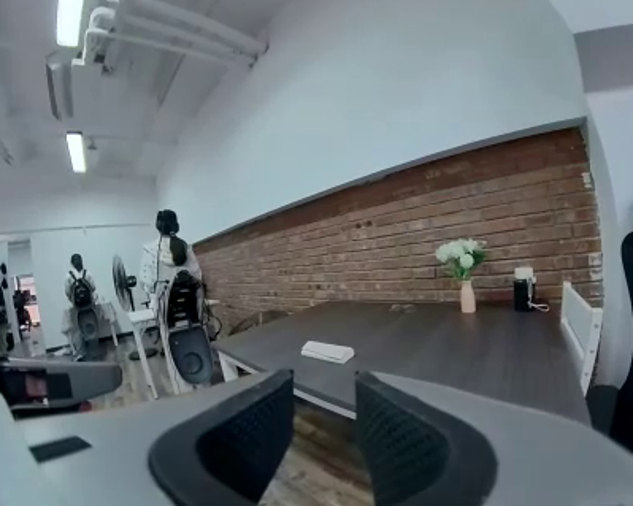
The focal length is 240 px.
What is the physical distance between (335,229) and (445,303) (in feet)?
2.454

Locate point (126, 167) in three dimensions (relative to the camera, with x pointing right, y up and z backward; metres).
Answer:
(-3.534, 1.589, -3.657)

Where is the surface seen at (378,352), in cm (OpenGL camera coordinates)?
(18.1, -29.4, -66.0)

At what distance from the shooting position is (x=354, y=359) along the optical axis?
64.8cm

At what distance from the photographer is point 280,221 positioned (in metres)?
1.817

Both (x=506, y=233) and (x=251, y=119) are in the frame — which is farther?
(x=251, y=119)

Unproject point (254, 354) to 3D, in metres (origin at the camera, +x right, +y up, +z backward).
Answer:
(-0.215, -0.351, -0.780)

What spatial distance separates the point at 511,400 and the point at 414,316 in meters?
0.597

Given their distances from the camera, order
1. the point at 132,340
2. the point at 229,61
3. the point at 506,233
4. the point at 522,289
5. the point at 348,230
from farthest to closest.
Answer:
the point at 132,340, the point at 229,61, the point at 348,230, the point at 506,233, the point at 522,289

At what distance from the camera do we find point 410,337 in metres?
0.728

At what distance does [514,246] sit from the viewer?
79.9 cm

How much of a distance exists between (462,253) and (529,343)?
368 millimetres

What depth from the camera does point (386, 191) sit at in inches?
46.63

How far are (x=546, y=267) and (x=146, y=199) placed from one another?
5.654 meters

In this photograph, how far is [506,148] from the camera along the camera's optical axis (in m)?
0.774

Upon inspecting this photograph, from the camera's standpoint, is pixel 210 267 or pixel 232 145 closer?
pixel 232 145

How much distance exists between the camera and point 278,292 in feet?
6.273

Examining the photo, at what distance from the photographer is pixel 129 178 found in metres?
3.989

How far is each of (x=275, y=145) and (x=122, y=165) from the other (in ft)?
12.889

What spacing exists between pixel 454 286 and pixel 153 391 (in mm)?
2392

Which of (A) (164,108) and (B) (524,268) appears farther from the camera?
(A) (164,108)

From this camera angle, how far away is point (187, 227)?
302.5 cm

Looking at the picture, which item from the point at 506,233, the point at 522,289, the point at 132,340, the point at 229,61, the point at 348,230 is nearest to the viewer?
the point at 522,289
